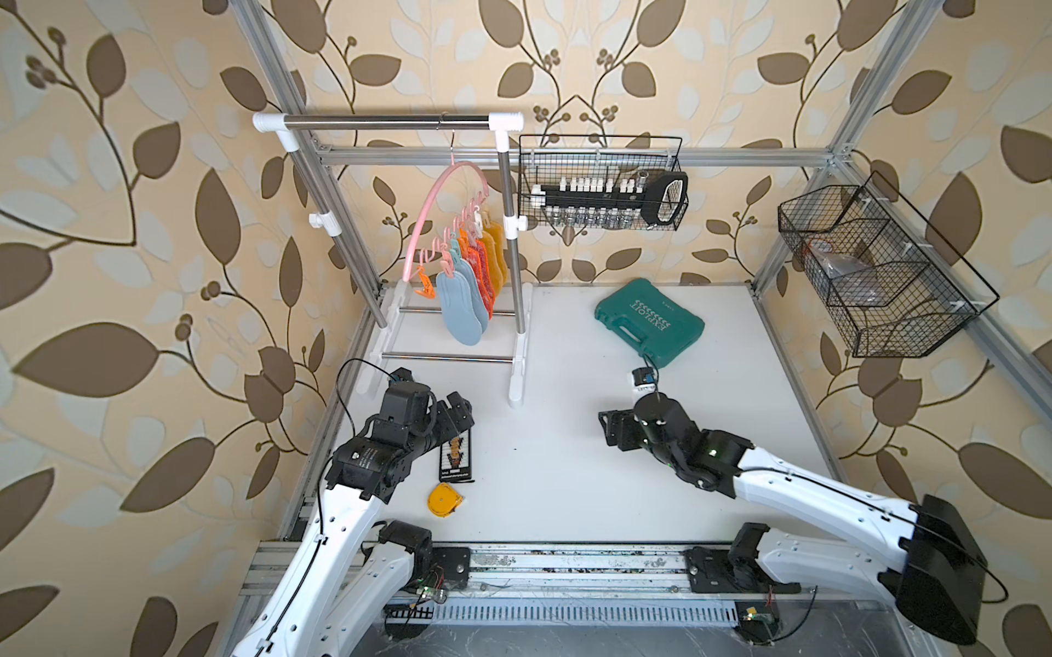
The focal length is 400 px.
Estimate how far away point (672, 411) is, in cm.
58.7
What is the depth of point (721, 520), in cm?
82.7
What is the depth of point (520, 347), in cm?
104.1
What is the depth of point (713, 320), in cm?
113.4
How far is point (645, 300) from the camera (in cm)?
112.4
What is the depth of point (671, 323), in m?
1.069
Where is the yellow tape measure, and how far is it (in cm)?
(442, 501), 82.4 cm
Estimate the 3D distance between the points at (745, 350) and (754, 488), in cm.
62.9
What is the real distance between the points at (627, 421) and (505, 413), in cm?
39.8
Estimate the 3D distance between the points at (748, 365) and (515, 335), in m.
0.610
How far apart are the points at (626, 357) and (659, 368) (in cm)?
9.0
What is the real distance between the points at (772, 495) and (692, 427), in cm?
13.3
